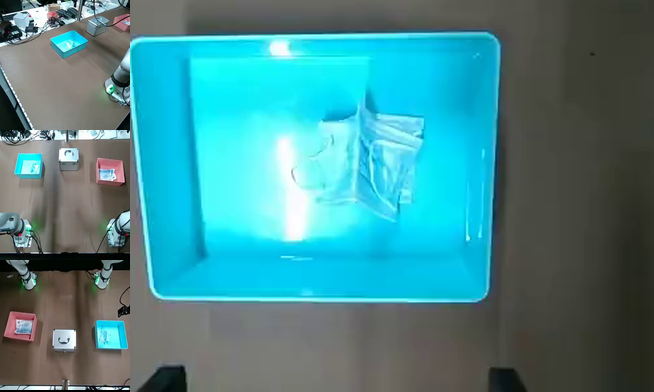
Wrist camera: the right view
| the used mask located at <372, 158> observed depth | 54 cm |
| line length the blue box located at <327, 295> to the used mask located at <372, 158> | 15 cm |
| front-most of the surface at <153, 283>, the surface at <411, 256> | the surface at <153, 283> |
